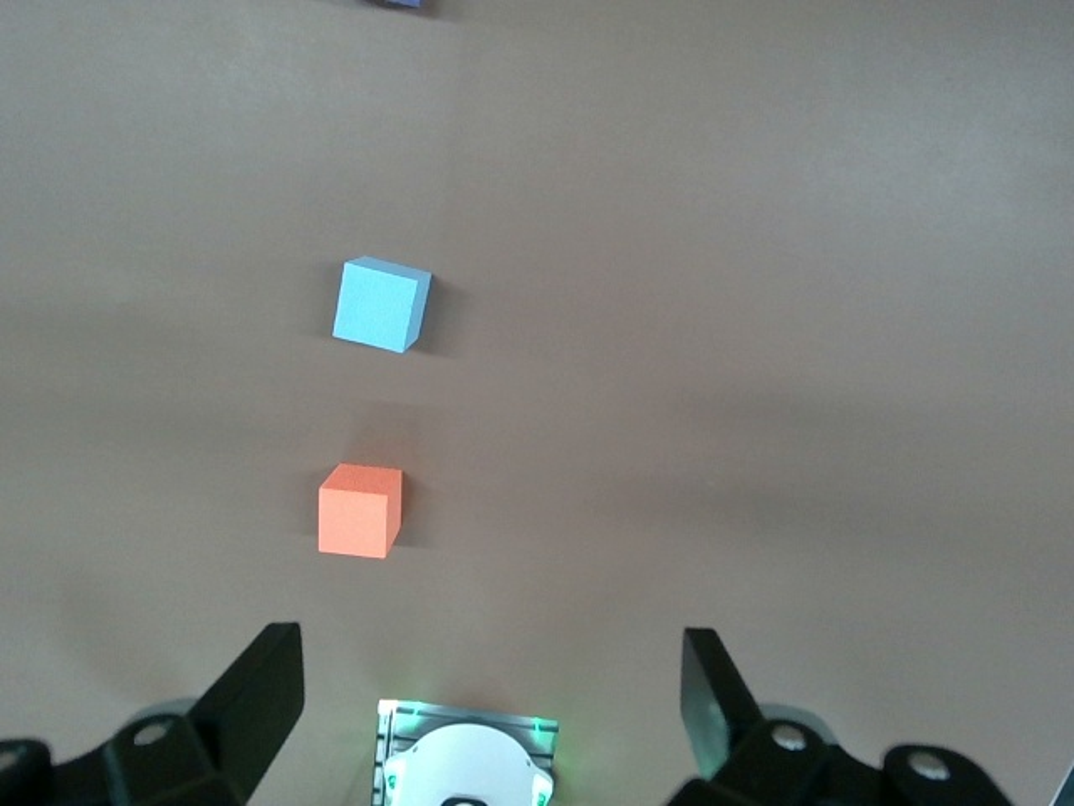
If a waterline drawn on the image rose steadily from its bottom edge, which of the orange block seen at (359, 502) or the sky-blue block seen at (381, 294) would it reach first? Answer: the orange block
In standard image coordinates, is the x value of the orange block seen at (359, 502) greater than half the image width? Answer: no
